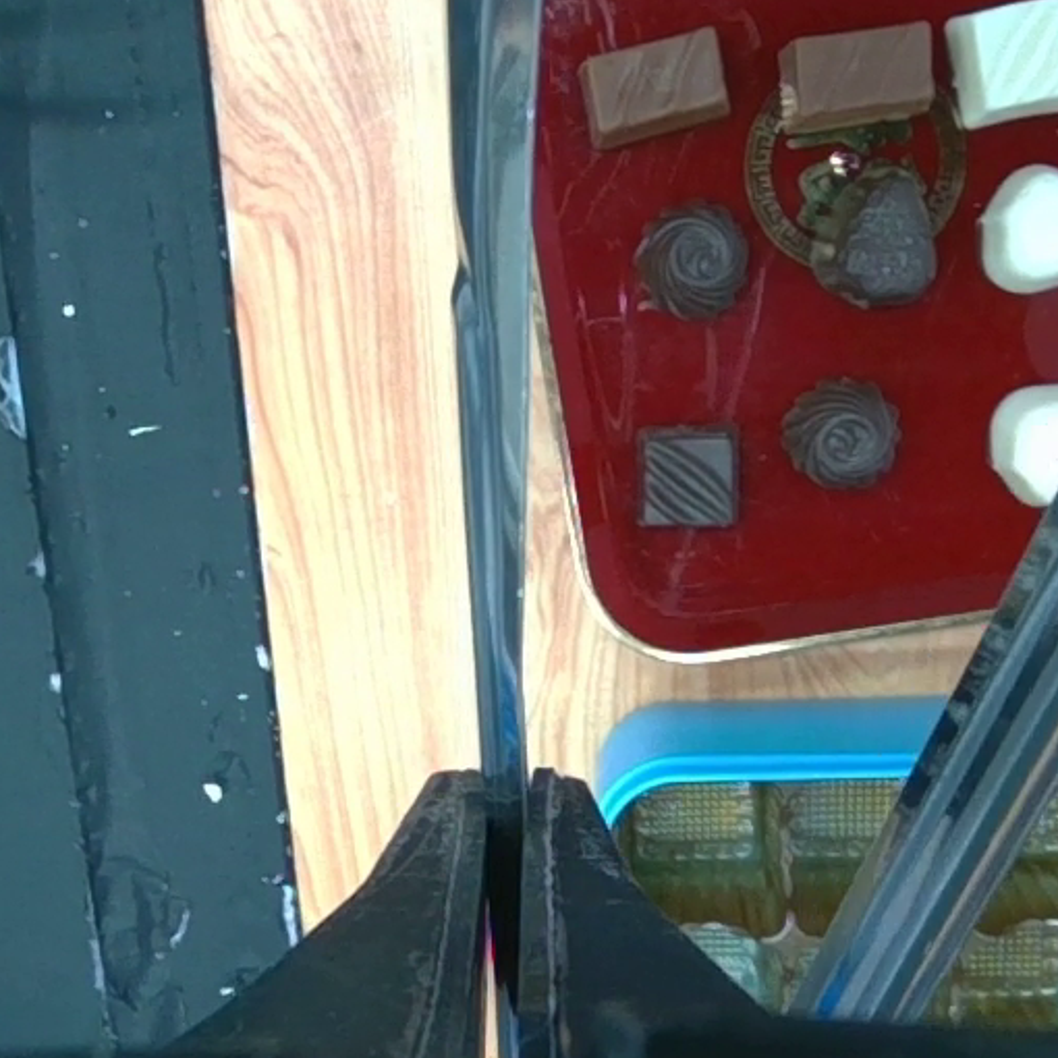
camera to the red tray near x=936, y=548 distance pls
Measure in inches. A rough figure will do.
14 in

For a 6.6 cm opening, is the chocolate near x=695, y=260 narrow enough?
Yes

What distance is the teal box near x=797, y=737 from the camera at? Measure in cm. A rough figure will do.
34 cm

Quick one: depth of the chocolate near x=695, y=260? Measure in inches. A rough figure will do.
13 in

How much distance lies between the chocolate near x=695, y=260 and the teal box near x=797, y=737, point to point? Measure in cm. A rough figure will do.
12 cm

